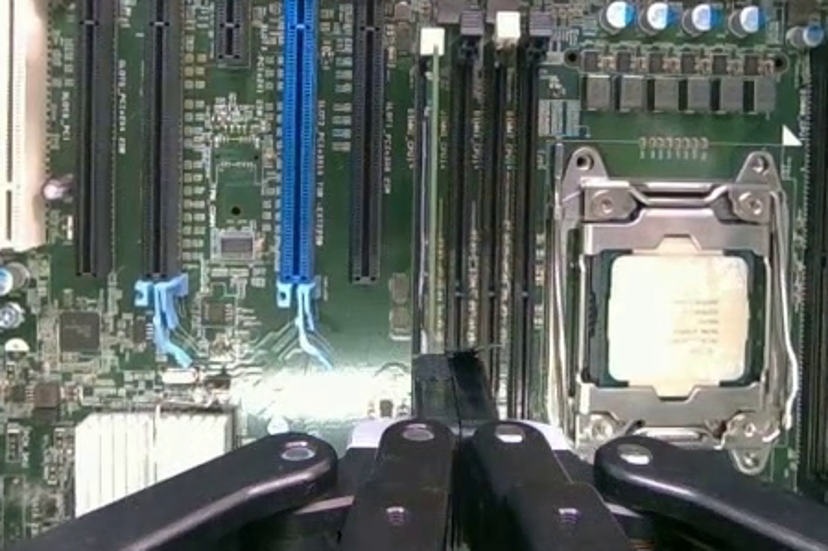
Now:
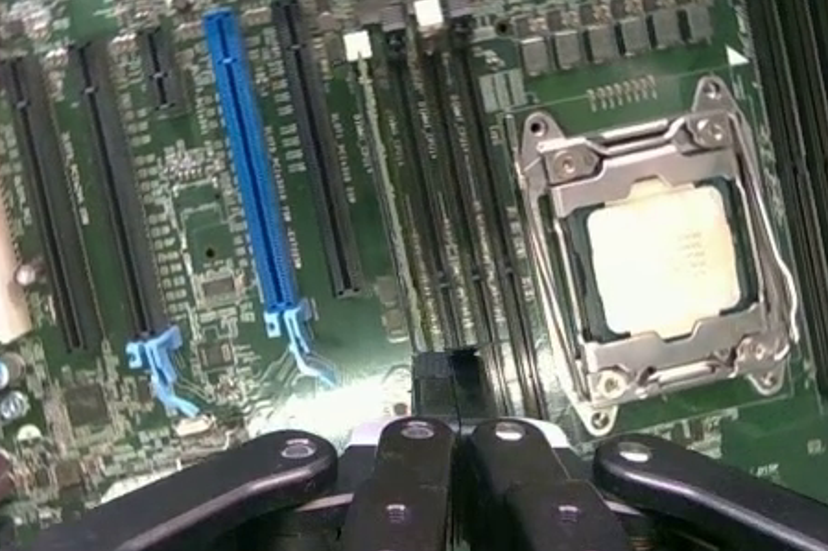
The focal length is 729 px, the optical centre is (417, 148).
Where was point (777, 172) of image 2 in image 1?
[805, 259]
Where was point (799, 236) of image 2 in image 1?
[813, 326]
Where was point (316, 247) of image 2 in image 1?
[342, 229]
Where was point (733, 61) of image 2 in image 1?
[786, 142]
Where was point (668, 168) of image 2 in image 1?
[702, 231]
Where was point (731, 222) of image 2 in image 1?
[751, 297]
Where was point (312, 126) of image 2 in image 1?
[367, 109]
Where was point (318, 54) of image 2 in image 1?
[387, 40]
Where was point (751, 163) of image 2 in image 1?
[782, 244]
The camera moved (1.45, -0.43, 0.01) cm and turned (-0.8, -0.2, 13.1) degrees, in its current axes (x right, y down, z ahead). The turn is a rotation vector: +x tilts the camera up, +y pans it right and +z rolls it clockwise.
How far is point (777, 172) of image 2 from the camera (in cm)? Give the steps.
Same point in image 1: (805, 259)
Lens distortion: small
Without the rotation = (805, 259) rotated by (0.8, 0.2, -13.1) degrees = (822, 158)
Disparity in x = 822 - 777 = 45 px
Pixels from centre = 822 - 417 = 405 px
Depth = (focal length × move right - pixels from centre × move ahead) / disparity = (729 × 1.45 - 405 × 0.01) / 45 = (1057.05 - 4.05) / 45 = 1053 / 45 = 23.4 cm
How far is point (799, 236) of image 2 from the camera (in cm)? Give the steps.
Same point in image 1: (813, 326)
Lens distortion: small
Without the rotation = (813, 326) rotated by (0.8, 0.2, -13.1) degrees = (844, 221)
Disparity in x = 844 - 799 = 45 px
Pixels from centre = 844 - 417 = 427 px
Depth = (focal length × move right - pixels from centre × move ahead) / disparity = (729 × 1.45 - 427 × 0.01) / 45 = (1057.05 - 4.27) / 45 = 1052.78 / 45 = 23.4 cm
